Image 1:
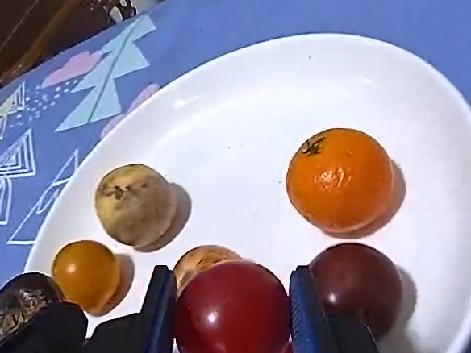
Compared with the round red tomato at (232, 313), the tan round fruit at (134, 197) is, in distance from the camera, farther.
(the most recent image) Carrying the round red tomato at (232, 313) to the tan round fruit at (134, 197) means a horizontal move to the left in the frame.
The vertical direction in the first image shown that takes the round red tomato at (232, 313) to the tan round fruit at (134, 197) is up.
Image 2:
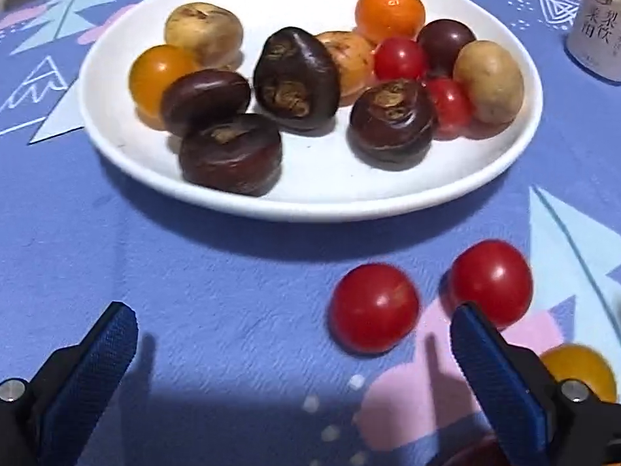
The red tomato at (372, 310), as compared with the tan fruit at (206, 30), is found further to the right in the image.
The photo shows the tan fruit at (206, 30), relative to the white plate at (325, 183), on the left.
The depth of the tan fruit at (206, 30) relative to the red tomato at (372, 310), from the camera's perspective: farther.
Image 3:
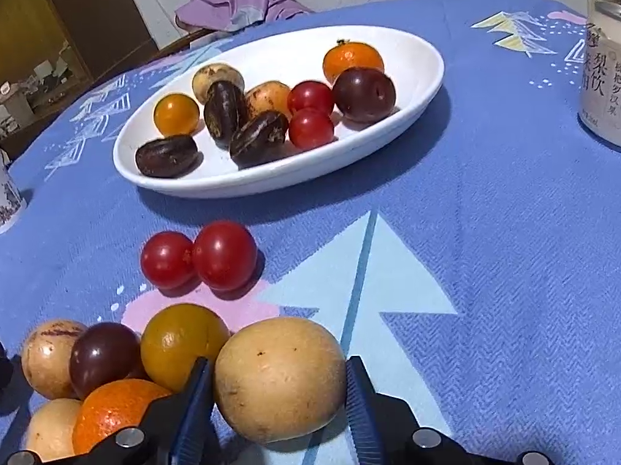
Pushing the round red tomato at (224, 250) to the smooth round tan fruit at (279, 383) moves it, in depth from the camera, closer
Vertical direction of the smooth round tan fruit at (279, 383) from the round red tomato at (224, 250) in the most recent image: down
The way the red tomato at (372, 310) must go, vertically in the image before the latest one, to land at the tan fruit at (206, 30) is up.
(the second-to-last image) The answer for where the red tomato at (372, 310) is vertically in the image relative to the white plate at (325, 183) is down.
